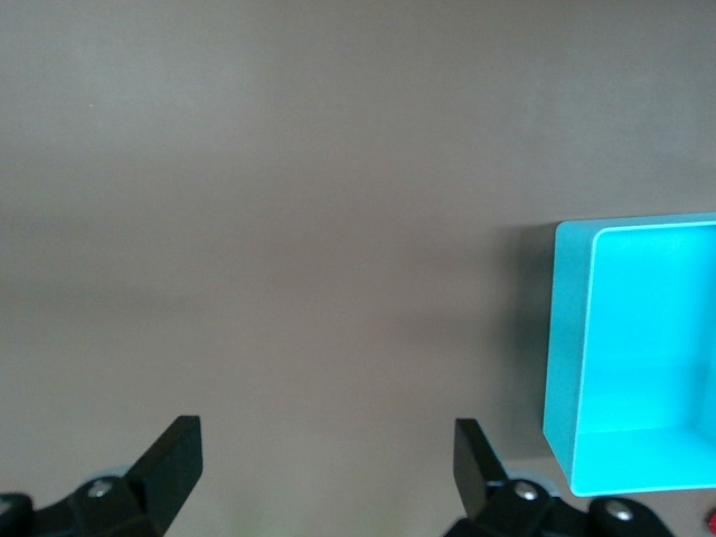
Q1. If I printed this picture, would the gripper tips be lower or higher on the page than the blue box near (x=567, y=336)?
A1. In the picture, the gripper tips appear lower than the blue box near (x=567, y=336).

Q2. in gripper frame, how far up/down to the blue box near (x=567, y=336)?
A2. You'd move 5.5 centimetres down.

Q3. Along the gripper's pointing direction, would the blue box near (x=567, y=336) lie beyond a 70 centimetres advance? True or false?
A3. false

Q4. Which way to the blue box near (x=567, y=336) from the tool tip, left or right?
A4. Right for the blue box near (x=567, y=336).

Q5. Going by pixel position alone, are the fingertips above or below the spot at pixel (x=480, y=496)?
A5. In the frame, the fingertips are above the spot at pixel (x=480, y=496).

